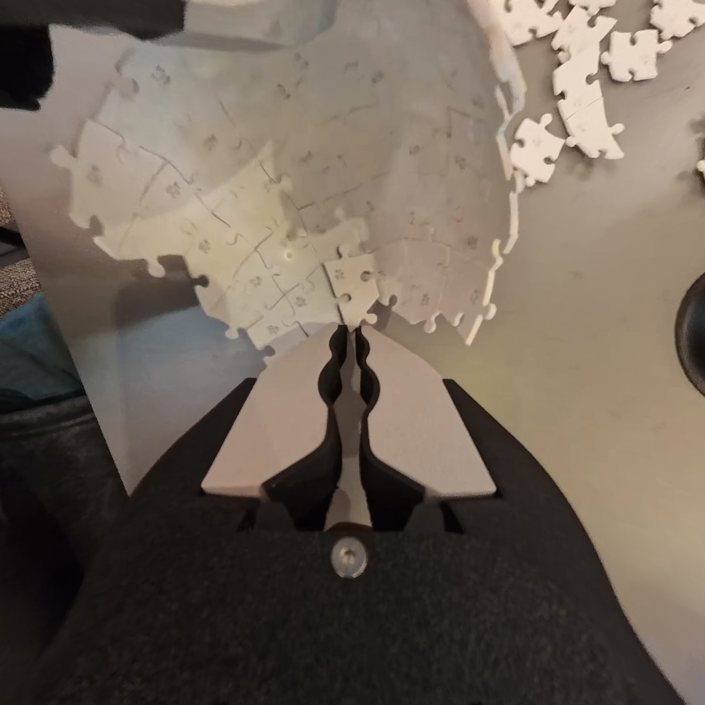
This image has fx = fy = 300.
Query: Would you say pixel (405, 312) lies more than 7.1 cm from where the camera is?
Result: yes
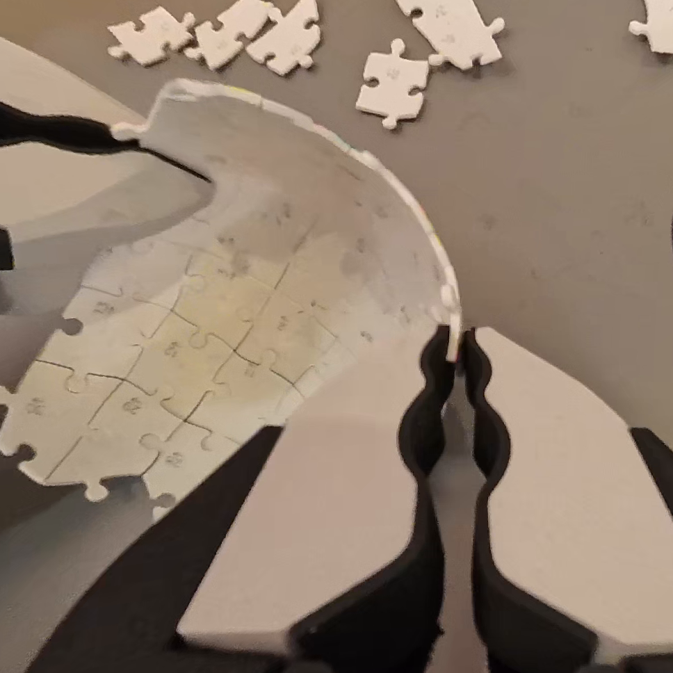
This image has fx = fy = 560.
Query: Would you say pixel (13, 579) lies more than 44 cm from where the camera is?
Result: no
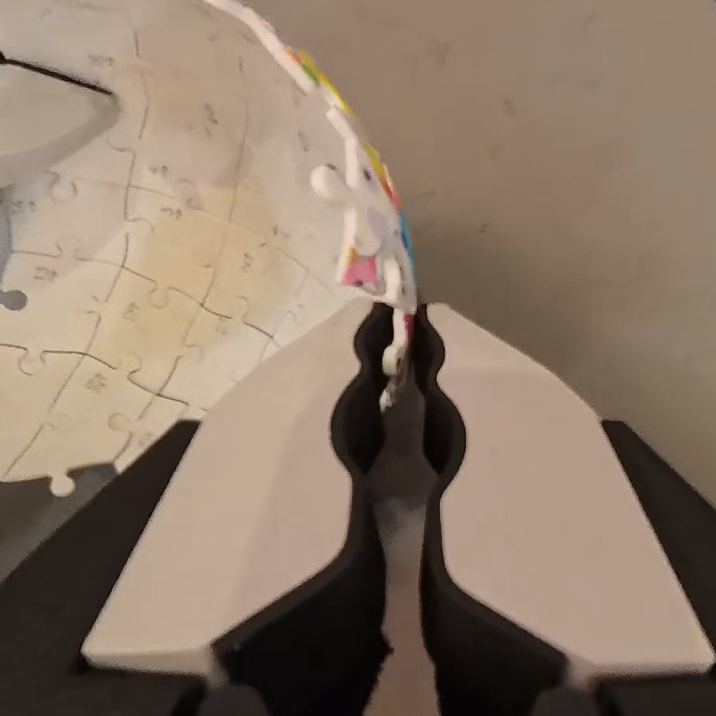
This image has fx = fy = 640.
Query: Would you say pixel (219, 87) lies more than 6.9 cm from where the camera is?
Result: yes
